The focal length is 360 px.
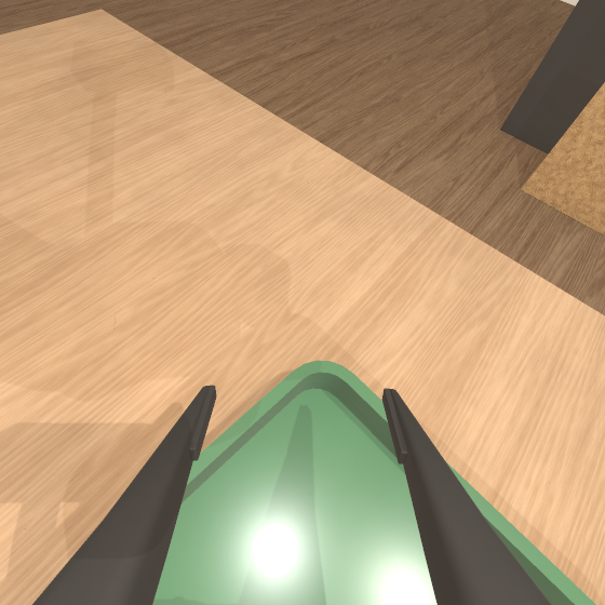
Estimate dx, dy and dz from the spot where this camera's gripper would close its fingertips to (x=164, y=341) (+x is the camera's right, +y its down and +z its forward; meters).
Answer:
(-0.081, -0.011, 0.075)

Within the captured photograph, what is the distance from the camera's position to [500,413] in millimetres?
214

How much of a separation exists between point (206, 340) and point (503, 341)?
195 mm

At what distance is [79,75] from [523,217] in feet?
5.478

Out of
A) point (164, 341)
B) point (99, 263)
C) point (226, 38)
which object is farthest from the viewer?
point (226, 38)

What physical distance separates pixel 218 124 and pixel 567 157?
1645 mm

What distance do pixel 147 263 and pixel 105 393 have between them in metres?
0.090

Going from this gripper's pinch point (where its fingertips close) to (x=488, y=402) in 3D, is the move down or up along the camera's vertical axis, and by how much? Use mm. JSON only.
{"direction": "down", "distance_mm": 26}

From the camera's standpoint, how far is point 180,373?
0.206 meters

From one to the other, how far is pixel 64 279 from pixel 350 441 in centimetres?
20.3

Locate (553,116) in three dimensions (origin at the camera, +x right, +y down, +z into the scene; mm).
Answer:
(1195, -887, 1704)

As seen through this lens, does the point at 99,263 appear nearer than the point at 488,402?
No

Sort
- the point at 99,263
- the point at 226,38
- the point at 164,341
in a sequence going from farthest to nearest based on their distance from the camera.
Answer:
1. the point at 226,38
2. the point at 99,263
3. the point at 164,341

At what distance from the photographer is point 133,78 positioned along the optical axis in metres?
0.359

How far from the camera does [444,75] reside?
2.151 meters

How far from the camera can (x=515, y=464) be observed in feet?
0.653

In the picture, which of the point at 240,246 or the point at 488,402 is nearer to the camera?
the point at 488,402

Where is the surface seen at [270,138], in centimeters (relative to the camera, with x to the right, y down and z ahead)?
(-2.9, -15.1, 33.1)

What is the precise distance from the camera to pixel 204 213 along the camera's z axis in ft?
0.895

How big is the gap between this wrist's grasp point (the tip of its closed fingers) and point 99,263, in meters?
0.178

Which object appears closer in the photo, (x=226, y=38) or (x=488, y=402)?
(x=488, y=402)

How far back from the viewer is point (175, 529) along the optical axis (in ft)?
0.538

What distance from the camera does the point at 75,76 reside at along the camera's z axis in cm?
35.0

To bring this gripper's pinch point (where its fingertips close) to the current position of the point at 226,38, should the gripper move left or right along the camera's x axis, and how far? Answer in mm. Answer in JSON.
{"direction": "left", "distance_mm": 445}

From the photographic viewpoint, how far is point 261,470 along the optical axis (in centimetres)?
18.1

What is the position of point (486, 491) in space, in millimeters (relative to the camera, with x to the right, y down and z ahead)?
(98, 100, 190)

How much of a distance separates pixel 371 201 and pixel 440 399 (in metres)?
0.168
